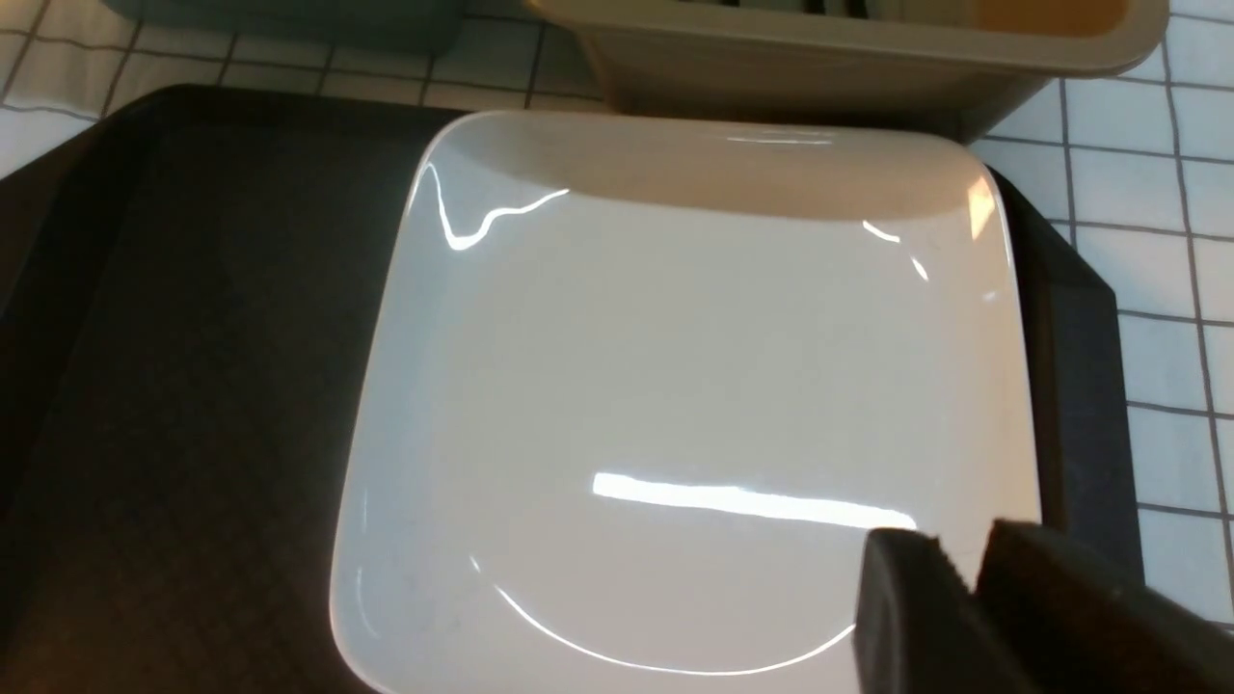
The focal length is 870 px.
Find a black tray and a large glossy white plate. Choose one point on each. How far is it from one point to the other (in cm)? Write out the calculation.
Black tray: at (203, 223), depth: about 36.5 cm
Large glossy white plate: at (696, 382), depth: about 33.7 cm
Offset in the image plane: about 21.3 cm
Depth offset = 36.5 - 33.7 = 2.8 cm
Total distance = sqrt(offset in the image plane^2 + depth offset^2) = sqrt(21.3^2 + 2.8^2) = 21.5 cm
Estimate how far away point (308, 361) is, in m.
0.341
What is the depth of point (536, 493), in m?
0.320
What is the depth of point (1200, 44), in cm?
40.5
